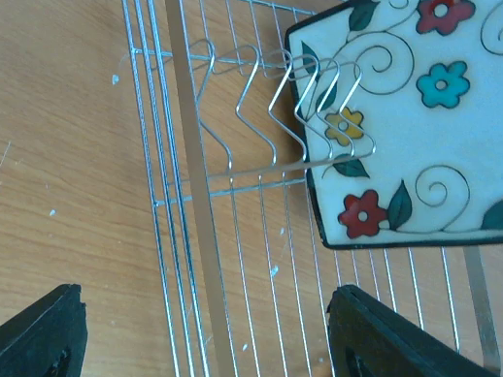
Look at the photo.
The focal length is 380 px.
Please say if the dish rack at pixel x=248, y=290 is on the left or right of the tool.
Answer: Right
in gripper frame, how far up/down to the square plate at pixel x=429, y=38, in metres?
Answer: Up 0.043 m
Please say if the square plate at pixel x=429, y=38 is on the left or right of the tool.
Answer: Right
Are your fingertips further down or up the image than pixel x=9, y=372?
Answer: Up
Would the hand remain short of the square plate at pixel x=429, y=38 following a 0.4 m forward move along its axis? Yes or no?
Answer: No
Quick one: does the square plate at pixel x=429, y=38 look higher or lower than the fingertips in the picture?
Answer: Higher
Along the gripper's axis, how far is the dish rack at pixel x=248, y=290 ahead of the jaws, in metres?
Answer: About 0.187 m
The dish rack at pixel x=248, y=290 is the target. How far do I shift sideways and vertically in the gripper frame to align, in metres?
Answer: Right 0.036 m; down 0.163 m
